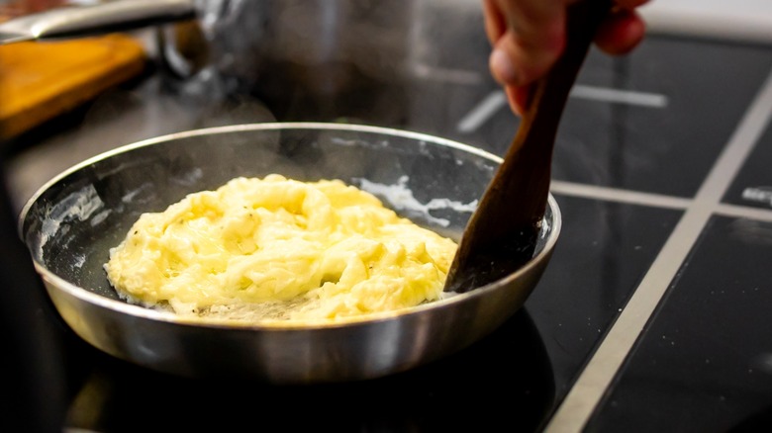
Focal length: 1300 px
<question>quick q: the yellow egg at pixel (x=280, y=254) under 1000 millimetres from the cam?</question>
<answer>yep</answer>
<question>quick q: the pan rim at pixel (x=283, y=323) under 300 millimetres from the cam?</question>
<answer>nope</answer>
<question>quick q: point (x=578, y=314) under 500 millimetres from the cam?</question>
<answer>nope</answer>
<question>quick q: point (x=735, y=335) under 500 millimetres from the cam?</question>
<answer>nope</answer>
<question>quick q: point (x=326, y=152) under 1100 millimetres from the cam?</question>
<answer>yep</answer>
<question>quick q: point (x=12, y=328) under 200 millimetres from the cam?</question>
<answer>nope</answer>
